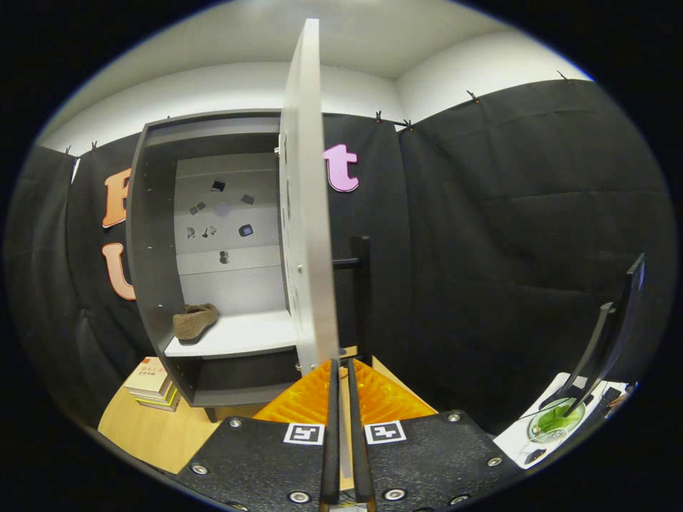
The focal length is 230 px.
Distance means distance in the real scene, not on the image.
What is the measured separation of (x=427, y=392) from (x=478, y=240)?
3.982ft

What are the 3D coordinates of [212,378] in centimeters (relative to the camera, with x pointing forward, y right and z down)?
(53.3, -39.2, 42.3)

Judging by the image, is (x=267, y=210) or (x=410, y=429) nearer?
(x=410, y=429)

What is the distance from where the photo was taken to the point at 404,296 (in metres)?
1.404

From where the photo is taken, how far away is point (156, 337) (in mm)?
377

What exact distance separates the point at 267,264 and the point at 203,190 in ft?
1.201

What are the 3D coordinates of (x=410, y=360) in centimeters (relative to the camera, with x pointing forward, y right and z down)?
(145.8, 49.4, 84.6)

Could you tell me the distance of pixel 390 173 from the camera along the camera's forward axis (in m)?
1.392

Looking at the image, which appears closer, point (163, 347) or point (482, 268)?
point (163, 347)

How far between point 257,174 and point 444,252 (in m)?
1.095

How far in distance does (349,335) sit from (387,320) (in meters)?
0.273

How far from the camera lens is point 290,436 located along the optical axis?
2.23 inches

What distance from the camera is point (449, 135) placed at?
109.8 centimetres

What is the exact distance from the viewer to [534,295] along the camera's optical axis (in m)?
0.728

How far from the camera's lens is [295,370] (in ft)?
2.023

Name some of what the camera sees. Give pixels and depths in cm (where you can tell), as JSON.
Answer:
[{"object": "dark bar handle", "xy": [361, 284]}, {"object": "open cabinet door", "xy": [309, 206]}, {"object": "single brown shoe", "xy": [194, 321], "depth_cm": 46.6}, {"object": "dark monitor", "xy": [623, 313]}, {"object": "wooden table", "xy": [161, 427]}, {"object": "shoe cabinet", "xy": [150, 235], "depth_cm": 44.4}]

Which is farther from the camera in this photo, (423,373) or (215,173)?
(423,373)

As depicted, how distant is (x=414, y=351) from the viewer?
1.432 metres
